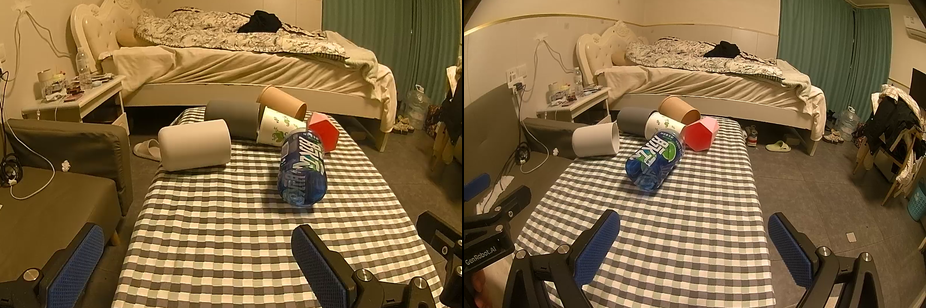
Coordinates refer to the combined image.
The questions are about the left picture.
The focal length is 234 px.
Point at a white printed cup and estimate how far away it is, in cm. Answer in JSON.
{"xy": [276, 127], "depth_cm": 38.0}
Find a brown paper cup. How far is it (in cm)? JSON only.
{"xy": [281, 101], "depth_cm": 43.1}
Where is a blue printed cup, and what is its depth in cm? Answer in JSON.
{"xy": [301, 174], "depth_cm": 25.6}
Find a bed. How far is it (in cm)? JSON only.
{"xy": [244, 67], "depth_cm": 121.5}
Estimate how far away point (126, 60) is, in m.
1.284
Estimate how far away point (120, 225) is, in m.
0.851
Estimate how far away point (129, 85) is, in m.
1.308
